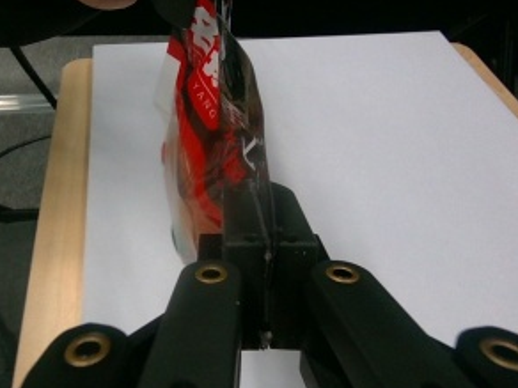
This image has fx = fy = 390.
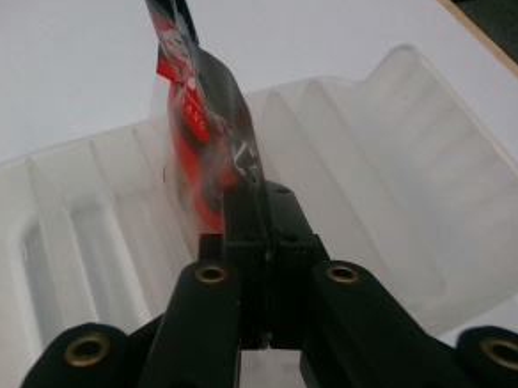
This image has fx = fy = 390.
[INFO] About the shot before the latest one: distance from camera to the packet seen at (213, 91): 4.1 in.
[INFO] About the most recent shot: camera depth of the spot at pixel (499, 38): 56.9 in.
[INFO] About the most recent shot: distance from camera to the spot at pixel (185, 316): 2.4 in.
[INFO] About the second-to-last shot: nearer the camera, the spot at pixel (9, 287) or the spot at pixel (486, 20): The spot at pixel (9, 287).
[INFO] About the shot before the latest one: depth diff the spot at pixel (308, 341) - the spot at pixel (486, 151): -14.7 in.
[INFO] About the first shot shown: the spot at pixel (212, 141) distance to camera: 4.4 in.
